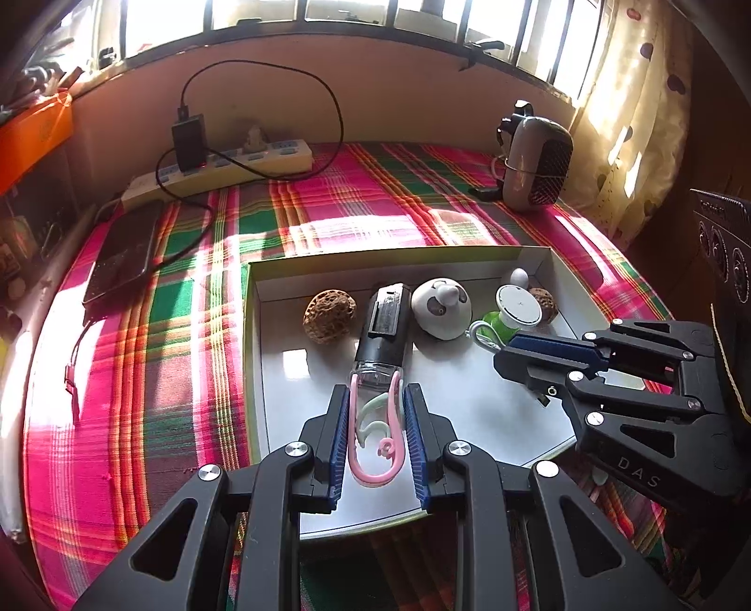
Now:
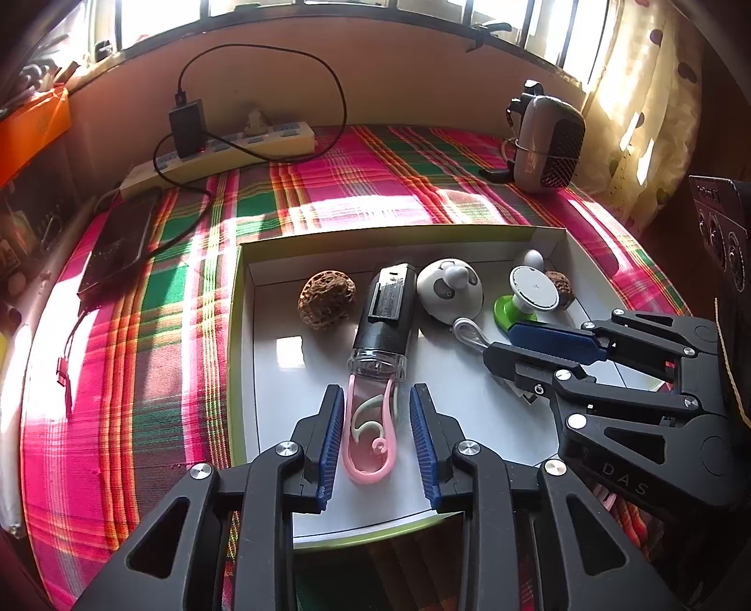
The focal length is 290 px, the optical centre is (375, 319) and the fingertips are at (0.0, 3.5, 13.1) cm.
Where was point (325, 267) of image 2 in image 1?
[328, 286]
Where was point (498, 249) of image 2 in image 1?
[487, 268]
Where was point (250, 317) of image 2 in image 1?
[257, 331]
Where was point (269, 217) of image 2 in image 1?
[270, 235]
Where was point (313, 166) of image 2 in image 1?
[310, 184]
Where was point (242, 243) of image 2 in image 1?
[250, 262]
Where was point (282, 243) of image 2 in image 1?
[288, 263]
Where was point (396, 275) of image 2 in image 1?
[392, 294]
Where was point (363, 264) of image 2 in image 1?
[361, 283]
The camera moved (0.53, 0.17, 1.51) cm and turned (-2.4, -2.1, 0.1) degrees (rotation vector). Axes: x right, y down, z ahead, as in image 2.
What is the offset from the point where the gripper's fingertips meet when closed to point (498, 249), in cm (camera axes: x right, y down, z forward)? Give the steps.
In image 1: (487, 268)
Lens distortion: small
Without the rotation = (487, 268) rotated by (2.4, 2.1, -0.1) degrees = (500, 254)
Shift in y = 254 − 249 = 5 px, too small to triangulate
Estimated depth ≈ 19.6 cm
Right of the camera ≈ 9.1 cm
Down from the camera ≈ -5.2 cm
From the fingertips = (right, down, depth) − fingertips = (9.1, -5.2, 19.6) − (0.0, 3.5, 13.1) = (9.1, -8.7, 6.5) cm
Would the fingertips close on that exact spot? no
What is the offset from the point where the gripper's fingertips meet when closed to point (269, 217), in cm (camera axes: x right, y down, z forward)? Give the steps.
In image 1: (270, 235)
Lens distortion: too large to triangulate
Estimated depth ≈ 21.5 cm
Right of the camera ≈ -8.7 cm
Down from the camera ≈ -8.3 cm
From the fingertips = (right, down, depth) − fingertips = (-8.7, -8.3, 21.5) − (0.0, 3.5, 13.1) = (-8.7, -11.8, 8.4) cm
Would the fingertips close on that exact spot? no
